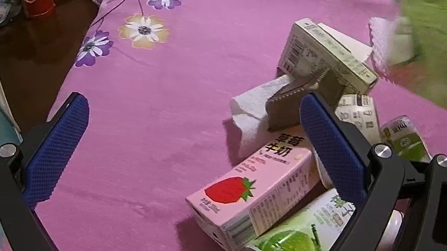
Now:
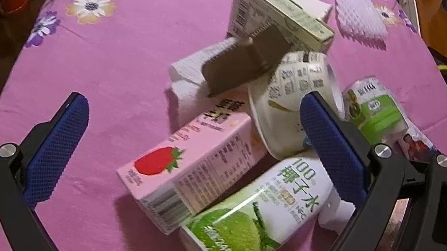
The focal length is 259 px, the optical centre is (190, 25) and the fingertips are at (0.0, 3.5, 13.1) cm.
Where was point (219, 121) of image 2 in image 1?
[283, 155]
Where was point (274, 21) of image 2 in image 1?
[327, 64]
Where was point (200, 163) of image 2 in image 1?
[271, 193]
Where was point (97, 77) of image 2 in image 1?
[155, 103]
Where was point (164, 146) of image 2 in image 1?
[232, 176]
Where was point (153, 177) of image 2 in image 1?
[230, 205]
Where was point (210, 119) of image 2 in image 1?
[273, 152]
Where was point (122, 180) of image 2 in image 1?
[195, 207]
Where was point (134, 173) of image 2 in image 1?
[208, 202]
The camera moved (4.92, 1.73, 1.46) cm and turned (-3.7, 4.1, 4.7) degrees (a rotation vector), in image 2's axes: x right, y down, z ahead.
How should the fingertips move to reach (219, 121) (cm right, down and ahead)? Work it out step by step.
Match in image 1: (283, 155)
Lens distortion: too large to triangulate
Depth by eye ≈ 18.0 cm
Right of the camera ≈ 2.2 cm
Down from the camera ≈ 7.1 cm
Offset = (right, down, depth) - fingertips = (2.2, 7.1, 18.0) - (0.0, 3.5, 13.1) = (2.2, 3.6, 4.9) cm
Between the fingers? no
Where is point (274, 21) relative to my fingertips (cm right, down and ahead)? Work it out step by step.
Match in image 1: (327, 64)
Lens distortion: too large to triangulate
Depth by eye ≈ 24.9 cm
Right of the camera ≈ 8.4 cm
Down from the camera ≈ -0.4 cm
Offset = (right, down, depth) - fingertips = (8.4, -0.4, 24.9) - (0.0, 3.5, 13.1) = (8.4, -3.9, 11.8) cm
Between the fingers? no
